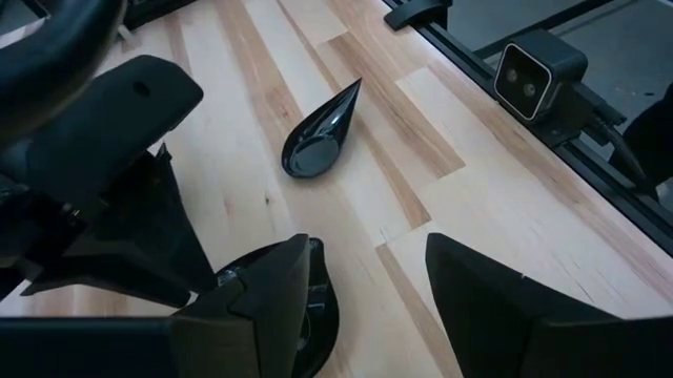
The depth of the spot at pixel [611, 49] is 55 in.
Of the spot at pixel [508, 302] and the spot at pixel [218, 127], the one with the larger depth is the spot at pixel [218, 127].
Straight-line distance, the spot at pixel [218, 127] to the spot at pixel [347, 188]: 6 in.
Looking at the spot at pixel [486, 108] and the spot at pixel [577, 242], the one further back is the spot at pixel [486, 108].
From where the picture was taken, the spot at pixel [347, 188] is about 10 in away.
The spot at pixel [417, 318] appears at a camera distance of 8 in.
